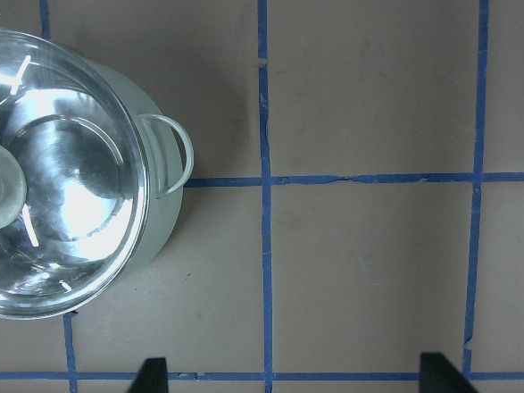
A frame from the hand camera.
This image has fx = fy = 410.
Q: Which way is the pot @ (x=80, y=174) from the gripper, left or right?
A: left
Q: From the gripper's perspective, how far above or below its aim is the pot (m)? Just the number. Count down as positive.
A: -0.074
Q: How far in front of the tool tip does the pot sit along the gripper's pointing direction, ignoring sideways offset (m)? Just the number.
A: 0.283
